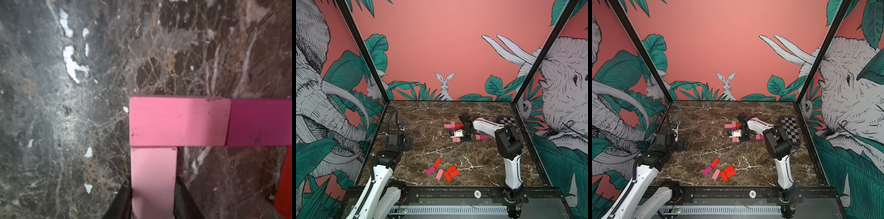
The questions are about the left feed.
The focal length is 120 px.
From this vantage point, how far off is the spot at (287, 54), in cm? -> Around 8.0 centimetres.
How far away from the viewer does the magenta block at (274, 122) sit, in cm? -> Around 7.3 centimetres.
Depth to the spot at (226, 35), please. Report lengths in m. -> Around 0.078 metres.
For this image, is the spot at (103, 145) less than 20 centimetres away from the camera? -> Yep.
